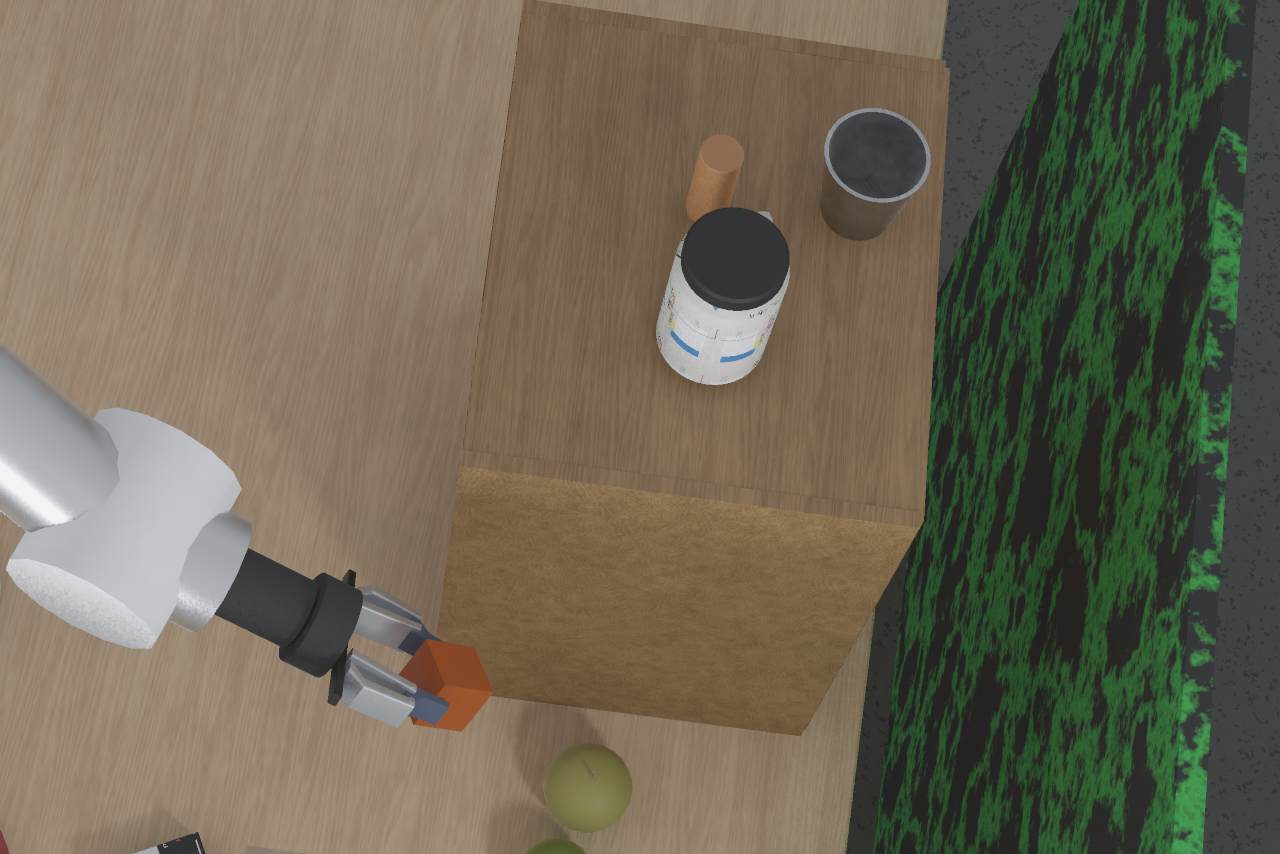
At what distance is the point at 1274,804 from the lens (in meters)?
3.036

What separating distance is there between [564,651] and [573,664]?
0.029 metres

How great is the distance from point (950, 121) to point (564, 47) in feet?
4.925

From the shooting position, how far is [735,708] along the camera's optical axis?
2.176 m

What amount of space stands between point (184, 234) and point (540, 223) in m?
0.585

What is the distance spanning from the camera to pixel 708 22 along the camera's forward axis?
98.24 inches

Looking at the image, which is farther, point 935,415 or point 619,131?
point 935,415

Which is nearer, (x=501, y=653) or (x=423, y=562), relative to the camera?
(x=501, y=653)

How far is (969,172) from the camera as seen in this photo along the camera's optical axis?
3325 millimetres

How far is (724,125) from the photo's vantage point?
1.910m

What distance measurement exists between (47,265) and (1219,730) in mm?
1469

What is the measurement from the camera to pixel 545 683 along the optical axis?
216.6cm

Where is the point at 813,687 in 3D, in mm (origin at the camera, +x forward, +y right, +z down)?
(2112, 136, 204)

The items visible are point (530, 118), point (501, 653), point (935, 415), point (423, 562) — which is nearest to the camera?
point (530, 118)

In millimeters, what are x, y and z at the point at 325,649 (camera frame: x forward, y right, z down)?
(1755, -205, 145)

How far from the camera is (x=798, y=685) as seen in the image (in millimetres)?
2111

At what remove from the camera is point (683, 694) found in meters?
2.157
